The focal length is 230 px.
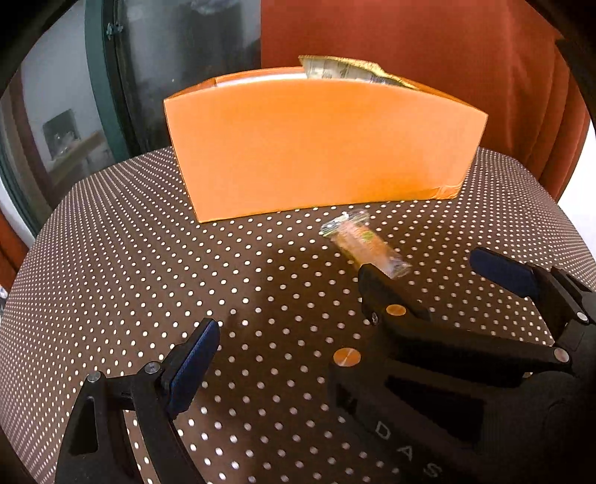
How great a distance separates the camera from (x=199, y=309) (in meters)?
0.137

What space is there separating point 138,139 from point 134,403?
66.3 cm

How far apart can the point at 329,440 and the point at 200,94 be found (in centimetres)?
20.0

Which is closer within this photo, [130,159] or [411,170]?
[411,170]

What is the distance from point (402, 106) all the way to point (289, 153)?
8.7 centimetres

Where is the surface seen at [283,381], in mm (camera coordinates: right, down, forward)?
(-9, 66, 109)

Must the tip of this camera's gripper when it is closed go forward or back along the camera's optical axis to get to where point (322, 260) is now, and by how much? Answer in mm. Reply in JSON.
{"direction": "forward", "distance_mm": 32}

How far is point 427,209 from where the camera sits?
0.203 meters

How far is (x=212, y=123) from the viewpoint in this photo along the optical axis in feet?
0.380

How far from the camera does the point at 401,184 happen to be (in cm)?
17.8

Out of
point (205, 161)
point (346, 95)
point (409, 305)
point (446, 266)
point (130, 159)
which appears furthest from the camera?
point (130, 159)

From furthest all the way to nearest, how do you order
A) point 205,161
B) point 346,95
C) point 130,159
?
1. point 130,159
2. point 205,161
3. point 346,95

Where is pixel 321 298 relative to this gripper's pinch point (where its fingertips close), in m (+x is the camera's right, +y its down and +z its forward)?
(0.013, -0.009, 0.012)

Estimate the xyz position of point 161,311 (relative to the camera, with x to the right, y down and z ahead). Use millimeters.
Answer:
(-96, 37, 135)

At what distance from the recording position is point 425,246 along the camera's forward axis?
17.0 centimetres

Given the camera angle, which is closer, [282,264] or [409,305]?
[409,305]

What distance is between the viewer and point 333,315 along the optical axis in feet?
0.442

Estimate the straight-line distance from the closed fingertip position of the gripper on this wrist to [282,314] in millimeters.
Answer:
12

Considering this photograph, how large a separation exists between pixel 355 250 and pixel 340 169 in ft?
0.200

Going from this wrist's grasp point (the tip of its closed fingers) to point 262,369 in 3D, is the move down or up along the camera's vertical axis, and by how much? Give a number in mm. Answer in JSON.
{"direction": "down", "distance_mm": 26}

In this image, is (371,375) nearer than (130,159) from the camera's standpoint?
Yes

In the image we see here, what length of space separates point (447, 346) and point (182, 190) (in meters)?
0.271

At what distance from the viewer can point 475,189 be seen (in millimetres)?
236

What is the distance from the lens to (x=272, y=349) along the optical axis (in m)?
0.121

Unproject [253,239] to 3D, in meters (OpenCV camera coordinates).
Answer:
(-0.036, -0.014, 0.176)

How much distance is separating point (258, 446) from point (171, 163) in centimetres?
35.5

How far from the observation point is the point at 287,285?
150 mm
